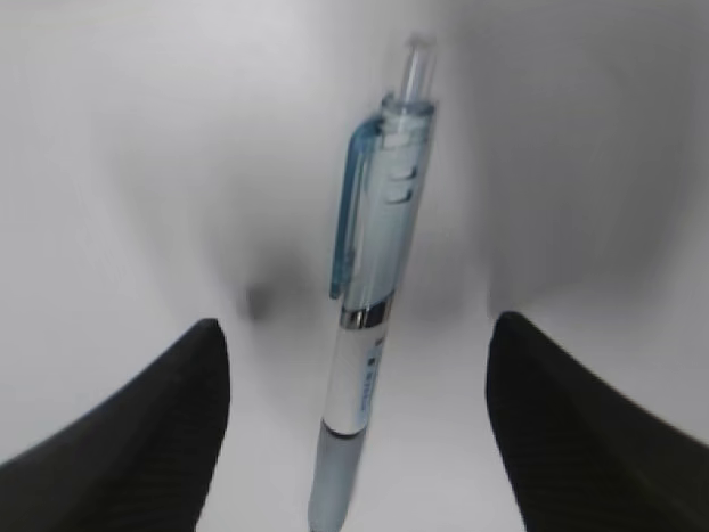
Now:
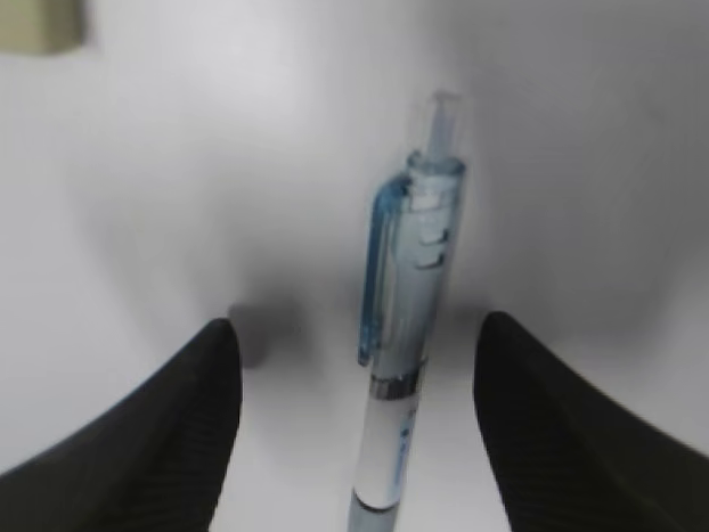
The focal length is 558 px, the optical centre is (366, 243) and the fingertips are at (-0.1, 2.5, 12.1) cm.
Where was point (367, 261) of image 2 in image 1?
[342, 198]
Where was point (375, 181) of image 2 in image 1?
[351, 120]
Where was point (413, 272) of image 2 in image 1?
[383, 207]
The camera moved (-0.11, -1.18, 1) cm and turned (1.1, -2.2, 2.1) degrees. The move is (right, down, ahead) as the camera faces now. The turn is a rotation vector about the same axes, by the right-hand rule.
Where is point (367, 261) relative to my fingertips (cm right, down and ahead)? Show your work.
Same point in image 1: (342, 198)
Lens distortion: small
With the camera's turn undone = (342, 198) rotated by (-1.1, 2.2, -2.1) degrees = (362, 209)
Parallax in y = 209 − 261 = -52 px
Pixels from centre = 209 − 243 = -34 px
Depth = (focal length × move down − pixels from centre × move ahead) ÷ parallax = (558 × (-1.18) − (-34) × 1) ÷ (-52) = (-658.44 − (-34)) ÷ (-52) = -624.44 ÷ (-52) = 12.0 cm
Right of the camera = (x − centre x) × depth ÷ focal length = (367 − 366) × 12.0 ÷ 558 = 0.0 cm
Down from the camera = (y − centre y) × depth ÷ focal length = (261 − 243) × 12.0 ÷ 558 = 0.4 cm
Offset = (right, down, depth) − fingertips = (0.0, 0.4, 12.0) − (-0.1, 2.5, 12.1) = (0.1, -2.1, -0.1) cm
Between the fingers? no
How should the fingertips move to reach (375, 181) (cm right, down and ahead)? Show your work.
Same point in image 1: (351, 120)
Lens distortion: small
With the camera's turn undone = (351, 120) rotated by (-1.1, 2.2, -2.1) degrees = (368, 131)
Parallax in y = 131 − 181 = -50 px
Pixels from centre = 131 − 243 = -112 px
Depth = (focal length × move down − pixels from centre × move ahead) ÷ parallax = (558 × (-1.18) − (-112) × 1) ÷ (-50) = (-658.44 − (-112)) ÷ (-50) = -546.44 ÷ (-50) = 10.9 cm
Right of the camera = (x − centre x) × depth ÷ focal length = (375 − 366) × 10.9 ÷ 558 = 0.2 cm
Down from the camera = (y − centre y) × depth ÷ focal length = (181 − 243) × 10.9 ÷ 558 = -1.2 cm
Offset = (right, down, depth) − fingertips = (0.2, -1.2, 10.9) − (-0.1, 2.5, 12.1) = (0.3, -3.7, -1.2) cm
Between the fingers? no
